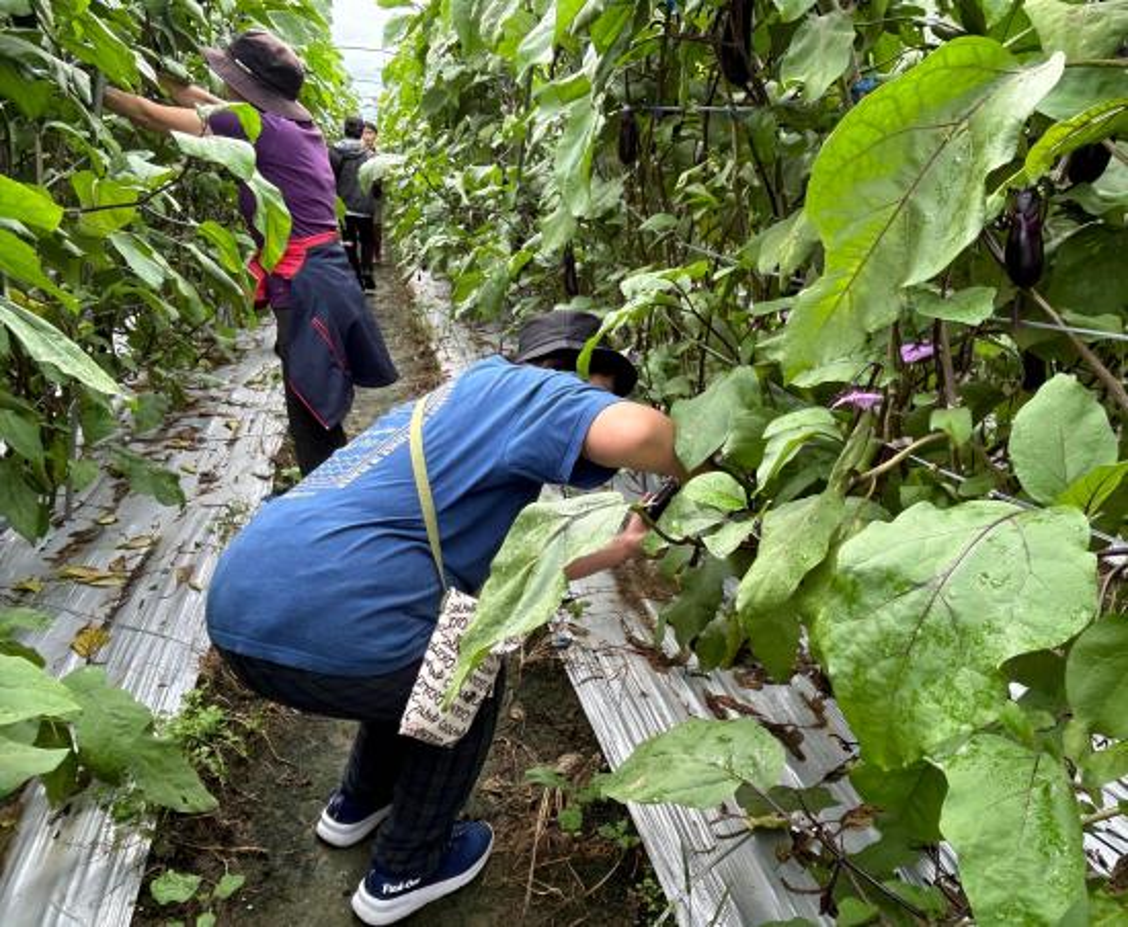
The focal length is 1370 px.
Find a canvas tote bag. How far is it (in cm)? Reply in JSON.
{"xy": [446, 634], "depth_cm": 244.5}
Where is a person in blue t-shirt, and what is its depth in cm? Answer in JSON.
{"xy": [384, 587], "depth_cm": 249.2}
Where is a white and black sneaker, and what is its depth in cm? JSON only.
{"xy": [347, 821], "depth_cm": 290.9}
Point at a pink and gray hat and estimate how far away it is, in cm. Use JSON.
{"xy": [263, 72], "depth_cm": 374.8}
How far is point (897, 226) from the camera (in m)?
1.42
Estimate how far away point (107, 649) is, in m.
3.22
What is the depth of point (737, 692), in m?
2.93
